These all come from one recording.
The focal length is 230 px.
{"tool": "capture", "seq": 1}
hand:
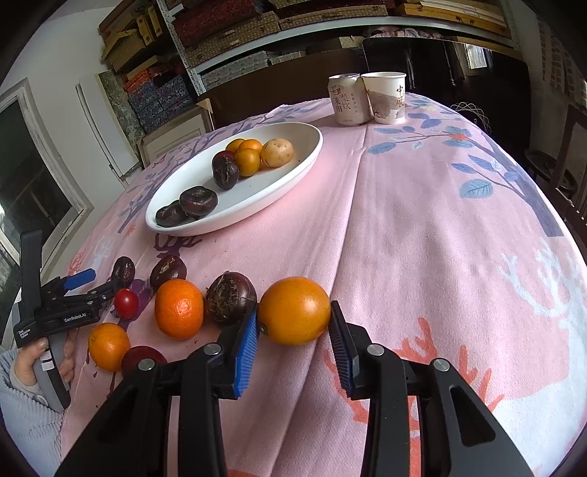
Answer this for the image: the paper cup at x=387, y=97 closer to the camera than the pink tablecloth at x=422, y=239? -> Nope
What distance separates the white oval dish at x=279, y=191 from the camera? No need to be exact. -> 8 inches
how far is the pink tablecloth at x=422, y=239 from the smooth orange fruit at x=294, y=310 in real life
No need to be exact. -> 4 inches
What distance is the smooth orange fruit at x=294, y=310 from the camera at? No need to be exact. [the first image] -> 4 inches
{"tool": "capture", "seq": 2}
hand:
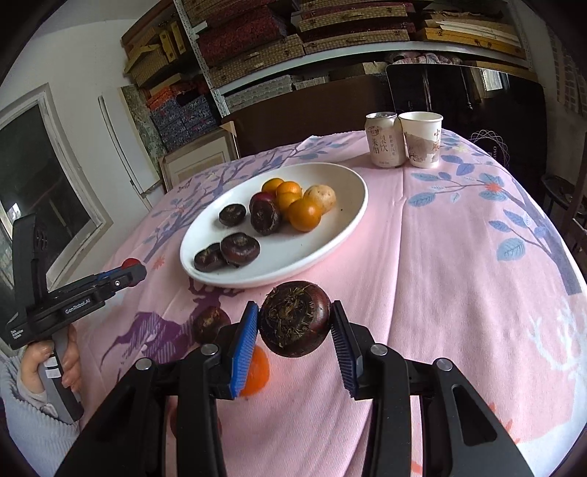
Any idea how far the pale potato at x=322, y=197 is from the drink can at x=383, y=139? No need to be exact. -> 6 inches
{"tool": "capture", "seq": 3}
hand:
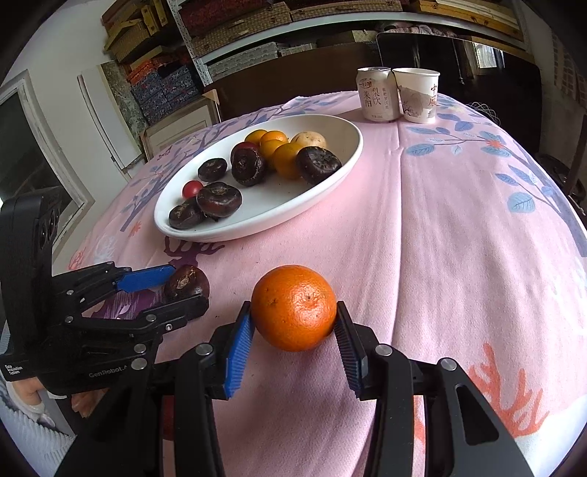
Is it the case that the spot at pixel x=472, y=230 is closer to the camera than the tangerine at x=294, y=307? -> Nope
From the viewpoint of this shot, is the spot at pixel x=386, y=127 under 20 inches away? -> Yep
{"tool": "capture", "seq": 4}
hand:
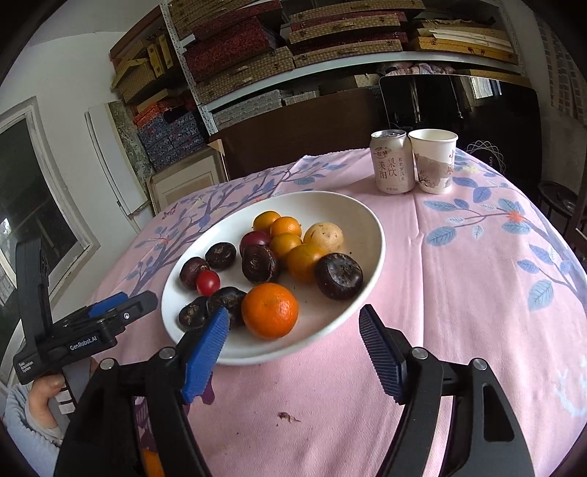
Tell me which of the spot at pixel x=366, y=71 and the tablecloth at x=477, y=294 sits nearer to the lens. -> The tablecloth at x=477, y=294
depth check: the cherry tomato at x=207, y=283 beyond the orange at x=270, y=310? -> Yep
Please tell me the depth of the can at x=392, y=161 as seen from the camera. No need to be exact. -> 11 inches
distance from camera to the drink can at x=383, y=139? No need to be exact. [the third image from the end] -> 12 inches
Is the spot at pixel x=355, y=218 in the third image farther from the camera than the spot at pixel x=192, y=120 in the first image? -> Nope
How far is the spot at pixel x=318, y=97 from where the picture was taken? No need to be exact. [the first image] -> 37 inches
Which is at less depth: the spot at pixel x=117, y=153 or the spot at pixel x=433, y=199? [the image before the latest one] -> The spot at pixel x=433, y=199
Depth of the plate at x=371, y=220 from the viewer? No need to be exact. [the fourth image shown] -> 9 inches
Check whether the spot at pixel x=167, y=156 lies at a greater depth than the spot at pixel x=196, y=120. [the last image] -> Yep
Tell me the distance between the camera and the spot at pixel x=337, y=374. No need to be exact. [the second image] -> 6 inches
